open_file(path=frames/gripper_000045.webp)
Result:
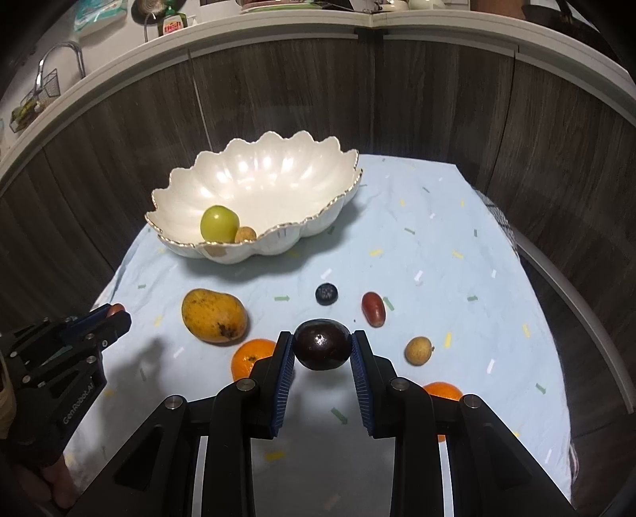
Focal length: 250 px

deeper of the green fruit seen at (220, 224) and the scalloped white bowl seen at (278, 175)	the scalloped white bowl
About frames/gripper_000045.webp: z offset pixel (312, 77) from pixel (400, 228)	14.6 cm
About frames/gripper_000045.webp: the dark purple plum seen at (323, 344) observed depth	10.5 cm
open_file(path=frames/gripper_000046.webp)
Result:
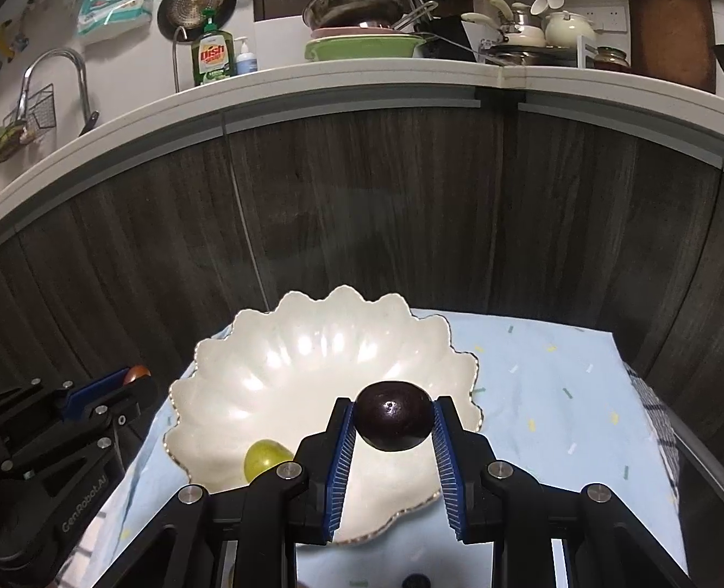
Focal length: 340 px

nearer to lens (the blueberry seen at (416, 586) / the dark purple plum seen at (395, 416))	the dark purple plum
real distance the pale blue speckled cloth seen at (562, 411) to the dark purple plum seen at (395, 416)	27.6 cm
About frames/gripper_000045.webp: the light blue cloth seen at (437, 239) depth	27.2 cm
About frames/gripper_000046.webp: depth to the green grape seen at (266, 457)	23.1 cm
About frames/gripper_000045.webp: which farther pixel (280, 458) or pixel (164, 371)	pixel (164, 371)
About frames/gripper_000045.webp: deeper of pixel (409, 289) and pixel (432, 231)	pixel (432, 231)
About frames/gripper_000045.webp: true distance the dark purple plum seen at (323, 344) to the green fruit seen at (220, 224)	20.3 cm
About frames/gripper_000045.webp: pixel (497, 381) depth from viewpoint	15.7 cm
